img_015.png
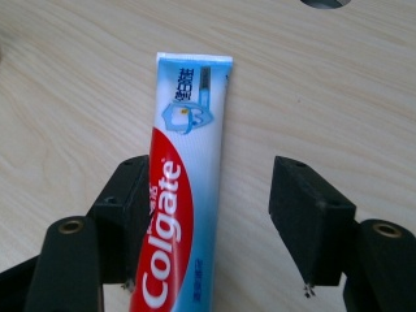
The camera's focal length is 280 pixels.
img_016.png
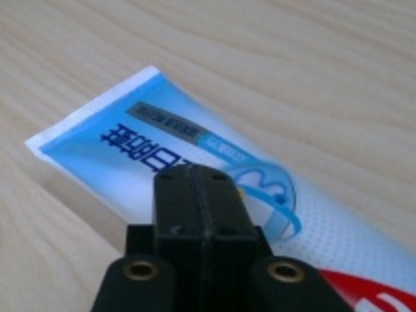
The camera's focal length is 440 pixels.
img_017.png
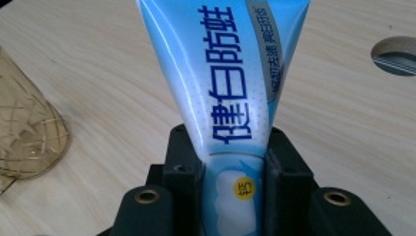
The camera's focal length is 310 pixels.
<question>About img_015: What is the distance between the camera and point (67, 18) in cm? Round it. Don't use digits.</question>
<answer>Twenty-six centimetres.</answer>
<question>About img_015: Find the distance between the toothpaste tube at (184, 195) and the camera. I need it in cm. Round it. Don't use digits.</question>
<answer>Fifteen centimetres.</answer>
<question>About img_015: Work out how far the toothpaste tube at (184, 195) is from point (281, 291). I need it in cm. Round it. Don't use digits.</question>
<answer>Seven centimetres.</answer>
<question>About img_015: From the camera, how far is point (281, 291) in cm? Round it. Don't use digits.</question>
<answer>Fifteen centimetres.</answer>
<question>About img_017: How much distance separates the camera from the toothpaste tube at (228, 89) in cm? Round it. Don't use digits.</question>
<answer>Nine centimetres.</answer>
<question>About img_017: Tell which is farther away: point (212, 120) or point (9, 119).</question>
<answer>Point (9, 119).</answer>
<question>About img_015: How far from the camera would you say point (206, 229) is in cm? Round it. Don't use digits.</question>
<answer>Fourteen centimetres.</answer>
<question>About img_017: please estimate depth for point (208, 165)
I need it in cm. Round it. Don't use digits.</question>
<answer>Eight centimetres.</answer>
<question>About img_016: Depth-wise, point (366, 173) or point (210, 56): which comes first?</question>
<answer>Point (366, 173).</answer>
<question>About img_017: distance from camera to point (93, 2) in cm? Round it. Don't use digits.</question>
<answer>Forty-four centimetres.</answer>
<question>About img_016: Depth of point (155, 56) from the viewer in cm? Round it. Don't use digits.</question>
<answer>Eighteen centimetres.</answer>
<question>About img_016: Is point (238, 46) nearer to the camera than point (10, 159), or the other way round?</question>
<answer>Point (10, 159).</answer>
